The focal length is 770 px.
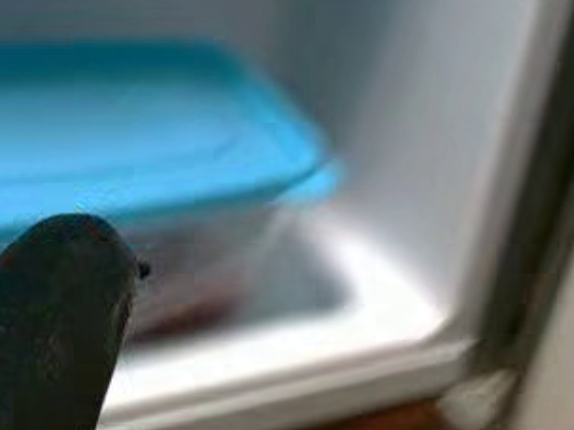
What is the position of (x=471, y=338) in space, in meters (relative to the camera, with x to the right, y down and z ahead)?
(0.081, 0.054, 0.332)

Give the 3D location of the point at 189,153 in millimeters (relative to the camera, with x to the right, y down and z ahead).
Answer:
(-36, -23, 290)

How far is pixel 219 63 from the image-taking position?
355 mm

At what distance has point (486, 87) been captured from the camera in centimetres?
28.9

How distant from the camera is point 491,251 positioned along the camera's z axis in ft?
1.03

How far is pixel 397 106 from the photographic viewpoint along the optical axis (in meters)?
0.34

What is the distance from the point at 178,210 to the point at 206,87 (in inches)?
3.11

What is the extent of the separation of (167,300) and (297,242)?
74 mm

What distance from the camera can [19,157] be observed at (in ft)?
0.90

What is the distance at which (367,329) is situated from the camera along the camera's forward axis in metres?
0.33

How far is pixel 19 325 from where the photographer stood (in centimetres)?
7.1

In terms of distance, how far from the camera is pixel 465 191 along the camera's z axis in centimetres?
30.9

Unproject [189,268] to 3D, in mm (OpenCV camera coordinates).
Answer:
(-42, 23, 332)

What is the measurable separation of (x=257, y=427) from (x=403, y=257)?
99 mm

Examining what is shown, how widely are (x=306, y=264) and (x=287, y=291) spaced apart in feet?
0.07

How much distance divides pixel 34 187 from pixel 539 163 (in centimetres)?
18.3

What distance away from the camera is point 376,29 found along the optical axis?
343mm

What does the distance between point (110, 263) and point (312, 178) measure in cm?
21.8
